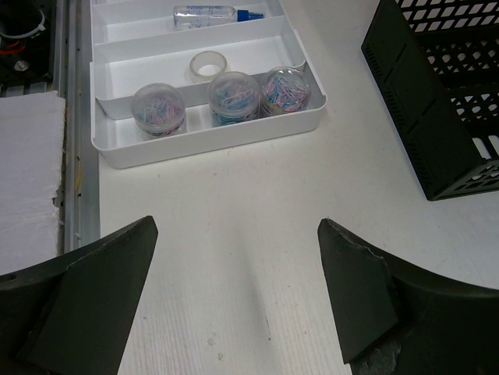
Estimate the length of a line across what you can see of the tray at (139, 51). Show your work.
Actual size ≈ 26.6 cm
Opposite edges: (91, 88), (310, 63)
Apparent size = √((310 − 91)² + (88 − 63)²) = 220 px
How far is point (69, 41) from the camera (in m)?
0.470
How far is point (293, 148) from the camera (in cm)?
37.6
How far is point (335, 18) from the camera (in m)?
0.476
